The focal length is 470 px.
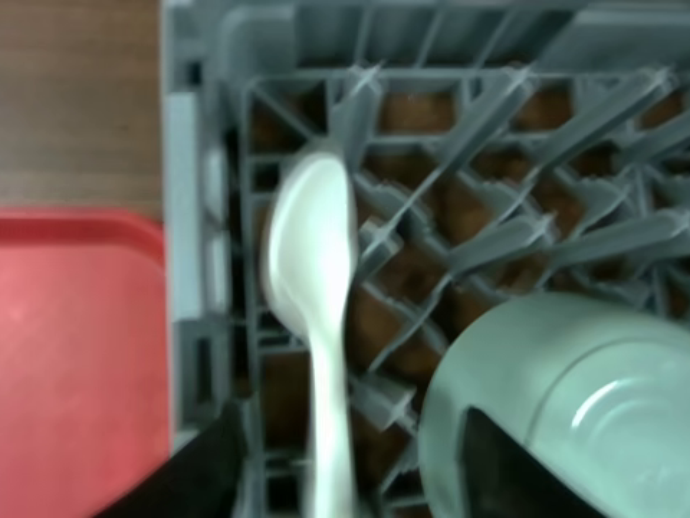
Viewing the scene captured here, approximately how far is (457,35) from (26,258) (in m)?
0.23

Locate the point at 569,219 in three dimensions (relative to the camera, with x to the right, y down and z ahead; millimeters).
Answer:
(118, -21, 242)

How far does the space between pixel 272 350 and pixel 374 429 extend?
59mm

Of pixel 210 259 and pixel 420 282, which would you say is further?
pixel 420 282

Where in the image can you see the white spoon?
[312, 274]

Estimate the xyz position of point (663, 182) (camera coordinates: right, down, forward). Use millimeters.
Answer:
(172, -42, 246)

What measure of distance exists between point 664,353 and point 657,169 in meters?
0.15

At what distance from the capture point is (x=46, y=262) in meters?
0.22

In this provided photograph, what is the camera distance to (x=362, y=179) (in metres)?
0.23

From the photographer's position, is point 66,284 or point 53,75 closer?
point 66,284

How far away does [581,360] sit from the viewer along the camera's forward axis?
143mm

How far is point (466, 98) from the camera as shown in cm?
23.8

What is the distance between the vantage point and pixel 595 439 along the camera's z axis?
0.451 ft

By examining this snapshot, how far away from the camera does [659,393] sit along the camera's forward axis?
5.59 inches

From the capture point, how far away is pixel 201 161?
0.458 ft

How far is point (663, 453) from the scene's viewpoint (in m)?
0.14

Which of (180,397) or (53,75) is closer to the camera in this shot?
(180,397)

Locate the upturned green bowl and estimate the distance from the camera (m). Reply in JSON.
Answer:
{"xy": [588, 419], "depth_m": 0.138}

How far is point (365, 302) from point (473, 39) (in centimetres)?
13.5
